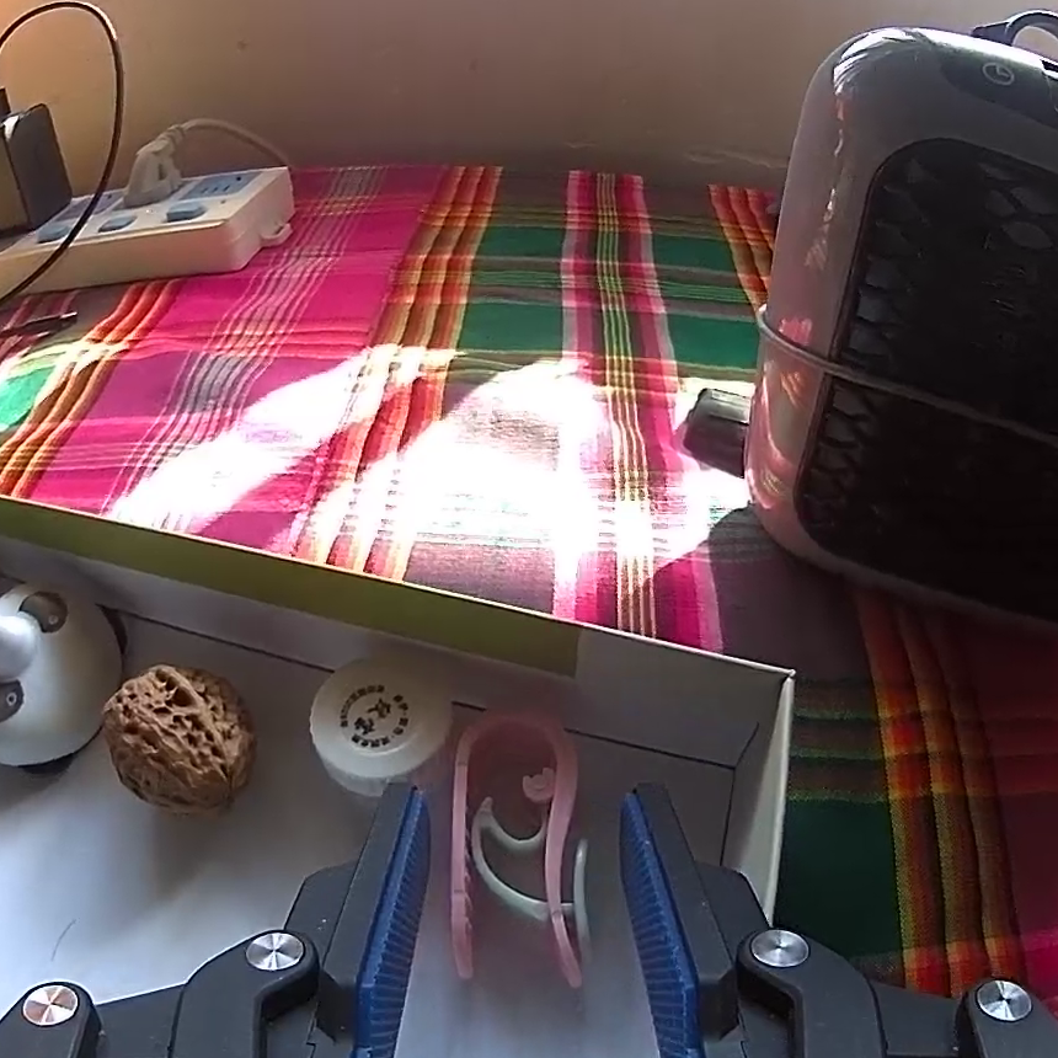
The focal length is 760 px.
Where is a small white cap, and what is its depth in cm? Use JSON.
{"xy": [383, 725], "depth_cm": 13.3}
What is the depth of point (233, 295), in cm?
27.7
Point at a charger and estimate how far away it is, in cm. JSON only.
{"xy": [17, 171], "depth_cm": 27.2}
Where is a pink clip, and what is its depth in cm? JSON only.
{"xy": [516, 861], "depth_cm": 13.1}
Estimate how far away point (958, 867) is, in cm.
13.3
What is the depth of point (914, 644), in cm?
16.8
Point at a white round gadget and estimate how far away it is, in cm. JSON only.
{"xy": [30, 672], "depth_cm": 13.9}
